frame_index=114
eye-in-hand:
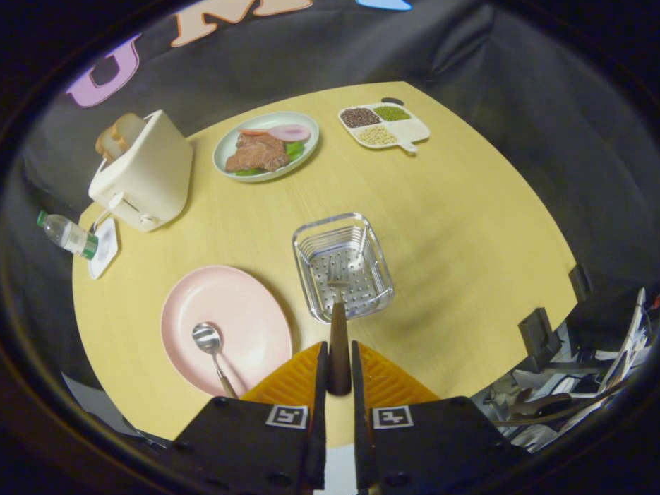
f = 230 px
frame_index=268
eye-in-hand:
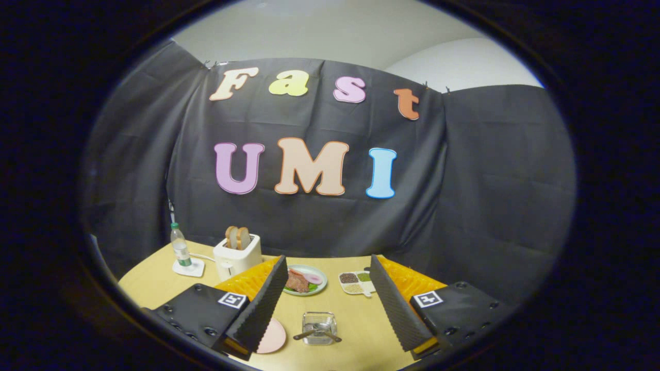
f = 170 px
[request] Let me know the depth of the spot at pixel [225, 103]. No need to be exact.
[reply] 67 centimeters
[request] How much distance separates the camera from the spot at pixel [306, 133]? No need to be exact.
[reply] 78 centimeters
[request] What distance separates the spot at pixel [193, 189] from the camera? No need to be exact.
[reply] 67 centimeters
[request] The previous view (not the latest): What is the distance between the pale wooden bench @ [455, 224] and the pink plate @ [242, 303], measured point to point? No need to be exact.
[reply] 33 centimeters
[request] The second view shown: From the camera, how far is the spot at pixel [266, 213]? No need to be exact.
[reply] 77 centimeters
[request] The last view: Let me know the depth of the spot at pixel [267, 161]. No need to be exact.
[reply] 75 centimeters
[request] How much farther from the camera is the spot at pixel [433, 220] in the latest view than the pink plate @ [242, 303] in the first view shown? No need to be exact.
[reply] 63 centimeters
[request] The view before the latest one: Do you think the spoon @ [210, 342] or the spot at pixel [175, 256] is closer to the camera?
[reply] the spoon @ [210, 342]
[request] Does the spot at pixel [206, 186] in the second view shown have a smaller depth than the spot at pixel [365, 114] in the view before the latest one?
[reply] no
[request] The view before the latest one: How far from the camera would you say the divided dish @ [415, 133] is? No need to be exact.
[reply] 37 centimeters
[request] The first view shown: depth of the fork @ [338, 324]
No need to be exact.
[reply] 16 centimeters
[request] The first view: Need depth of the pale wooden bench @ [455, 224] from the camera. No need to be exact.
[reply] 31 centimeters
